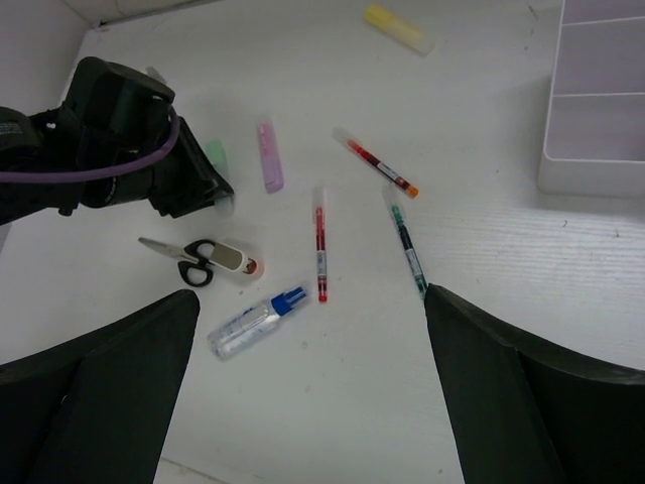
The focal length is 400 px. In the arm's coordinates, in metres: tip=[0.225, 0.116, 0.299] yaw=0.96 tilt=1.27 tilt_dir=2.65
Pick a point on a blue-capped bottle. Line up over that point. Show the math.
Blue-capped bottle: at (260, 320)
Going straight down, the gripper lands at: (426, 360)
Error right in the image: about -0.172 m
Error up in the image: about 0.049 m
Image right, in the arm's axes = (cos(yaw), sin(yaw)) = (cos(0.96), sin(0.96)) = (0.574, 0.819)
Image up, in the arm's axes = (-sin(yaw), cos(yaw)) = (-0.819, 0.574)
Move = error right * image right + error up * image up = -0.172 * (0.574, 0.819) + 0.049 * (-0.819, 0.574) = (-0.139, -0.113) m
New position = tip + move = (0.225, 0.116) + (-0.139, -0.113) = (0.086, 0.003) m
Distance to move = sqrt((-0.139)^2 + (-0.113)^2) = 0.179 m
Already lined up (within 0.02 m)? 0.179 >= 0.02, so no
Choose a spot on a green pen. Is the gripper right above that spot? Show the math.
Green pen: at (395, 209)
Going straight down, the gripper lands at: (426, 360)
Error right in the image: about -0.015 m
Error up in the image: about 0.161 m
Image right, in the arm's axes = (cos(yaw), sin(yaw)) = (cos(0.96), sin(0.96)) = (0.574, 0.819)
Image up, in the arm's axes = (-sin(yaw), cos(yaw)) = (-0.819, 0.574)
Move = error right * image right + error up * image up = -0.015 * (0.574, 0.819) + 0.161 * (-0.819, 0.574) = (-0.140, 0.080) m
New position = tip + move = (0.225, 0.116) + (-0.140, 0.080) = (0.085, 0.196) m
Distance to move = sqrt((-0.140)^2 + 0.080^2) = 0.161 m
Lined up (within 0.02 m)? 0.161 >= 0.02, so no
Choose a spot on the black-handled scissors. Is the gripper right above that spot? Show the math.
Black-handled scissors: at (194, 264)
Going straight down, the gripper lands at: (426, 360)
Error right in the image: about -0.286 m
Error up in the image: about 0.133 m
Image right, in the arm's axes = (cos(yaw), sin(yaw)) = (cos(0.96), sin(0.96)) = (0.574, 0.819)
Image up, in the arm's axes = (-sin(yaw), cos(yaw)) = (-0.819, 0.574)
Move = error right * image right + error up * image up = -0.286 * (0.574, 0.819) + 0.133 * (-0.819, 0.574) = (-0.273, -0.158) m
New position = tip + move = (0.225, 0.116) + (-0.273, -0.158) = (-0.048, -0.042) m
Distance to move = sqrt((-0.273)^2 + (-0.158)^2) = 0.315 m
Lined up (within 0.02 m)? 0.315 >= 0.02, so no
